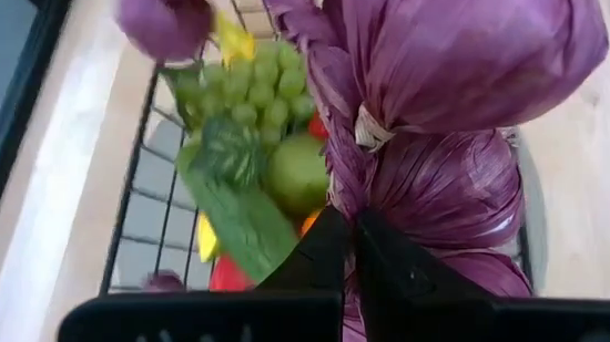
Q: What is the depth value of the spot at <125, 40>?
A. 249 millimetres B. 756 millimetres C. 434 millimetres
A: C
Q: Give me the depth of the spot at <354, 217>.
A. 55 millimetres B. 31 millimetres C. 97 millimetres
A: C
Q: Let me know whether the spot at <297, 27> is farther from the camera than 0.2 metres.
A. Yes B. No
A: B
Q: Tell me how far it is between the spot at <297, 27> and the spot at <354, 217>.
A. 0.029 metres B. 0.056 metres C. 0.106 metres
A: B
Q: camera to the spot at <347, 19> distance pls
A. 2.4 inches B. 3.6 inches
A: B
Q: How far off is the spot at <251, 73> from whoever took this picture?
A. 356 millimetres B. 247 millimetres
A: B
